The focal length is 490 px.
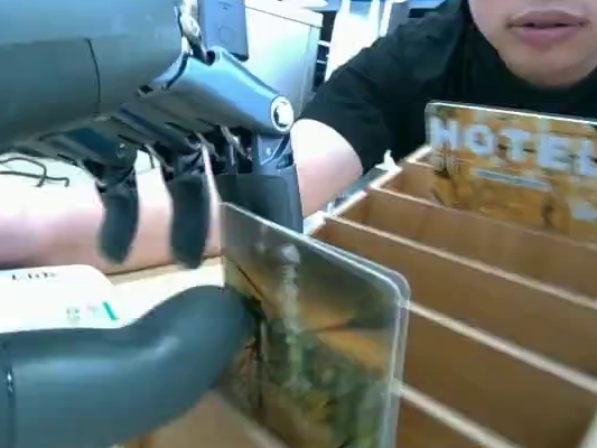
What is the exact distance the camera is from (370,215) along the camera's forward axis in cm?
18.7

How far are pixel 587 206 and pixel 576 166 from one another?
0.040ft

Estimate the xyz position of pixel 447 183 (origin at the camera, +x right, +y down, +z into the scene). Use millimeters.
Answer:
(48, -14, 166)

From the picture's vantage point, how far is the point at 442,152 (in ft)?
0.53

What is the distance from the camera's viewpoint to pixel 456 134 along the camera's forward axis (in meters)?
0.15

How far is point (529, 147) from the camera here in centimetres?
14.2

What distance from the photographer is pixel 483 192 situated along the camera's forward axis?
159mm

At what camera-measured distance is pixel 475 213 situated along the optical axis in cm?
16.5

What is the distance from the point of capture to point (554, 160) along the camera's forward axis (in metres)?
0.14

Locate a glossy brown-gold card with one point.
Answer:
(319, 357)

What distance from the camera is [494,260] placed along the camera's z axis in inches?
6.28

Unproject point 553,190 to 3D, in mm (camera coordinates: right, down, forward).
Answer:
(71, -9, 144)
